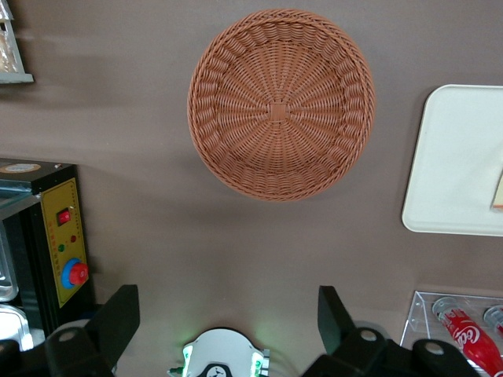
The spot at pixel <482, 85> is 0 cm above the table.
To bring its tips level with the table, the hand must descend 41 cm.
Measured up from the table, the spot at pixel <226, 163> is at 3 cm.
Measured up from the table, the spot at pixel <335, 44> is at 5 cm.
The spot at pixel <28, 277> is 13 cm above the table.
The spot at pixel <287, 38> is 2 cm above the table.
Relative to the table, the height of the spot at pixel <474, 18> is 0 cm.
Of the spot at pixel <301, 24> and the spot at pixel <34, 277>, the spot at pixel <34, 277> is higher.
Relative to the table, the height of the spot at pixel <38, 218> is 12 cm.
